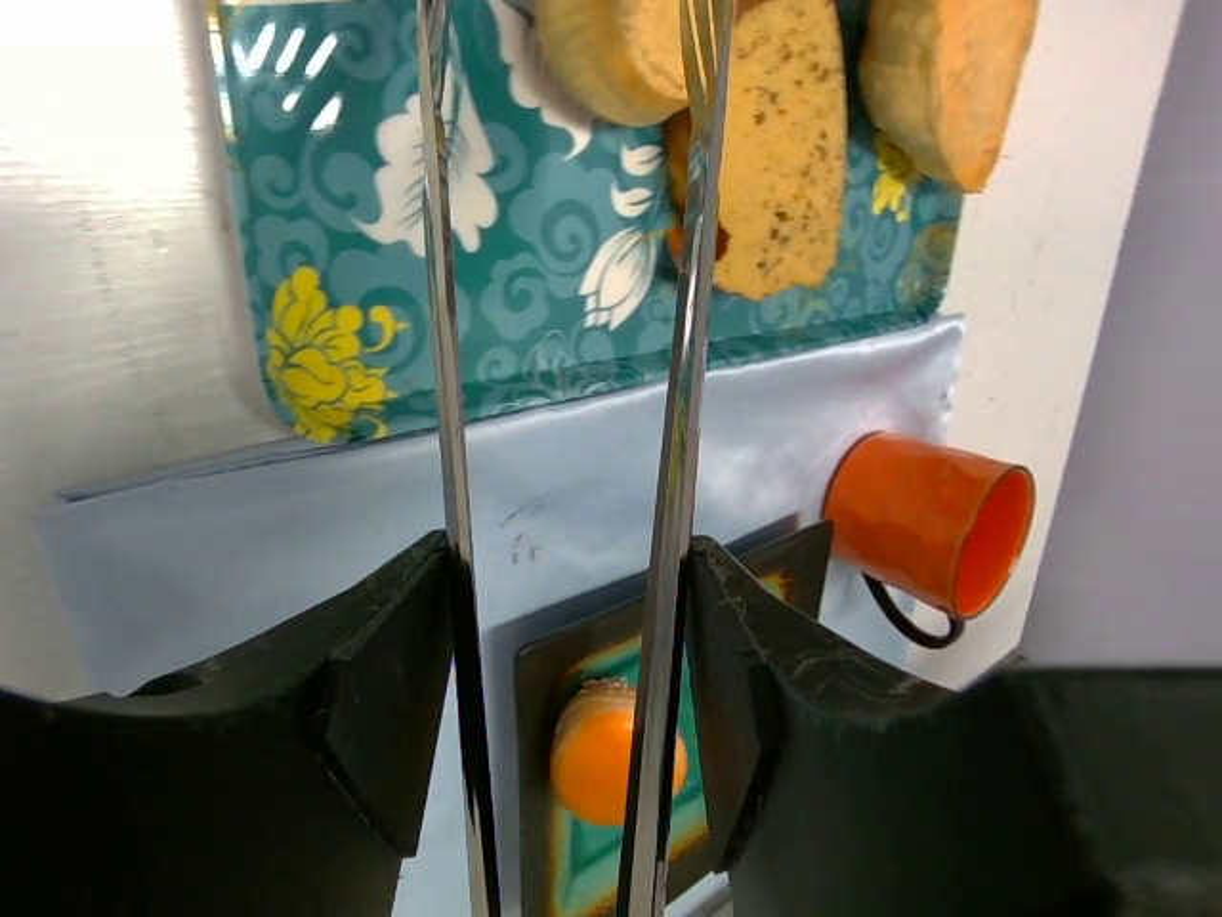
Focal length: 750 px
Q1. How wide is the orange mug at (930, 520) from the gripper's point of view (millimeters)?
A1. I'd say 108 millimeters.

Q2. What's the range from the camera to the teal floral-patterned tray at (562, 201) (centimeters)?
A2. I'd say 26.0 centimeters.

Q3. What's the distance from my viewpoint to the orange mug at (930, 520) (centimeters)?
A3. Maybe 39.1 centimeters.

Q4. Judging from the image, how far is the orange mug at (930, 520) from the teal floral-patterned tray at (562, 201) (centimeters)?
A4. Around 25.8 centimeters, point to point.

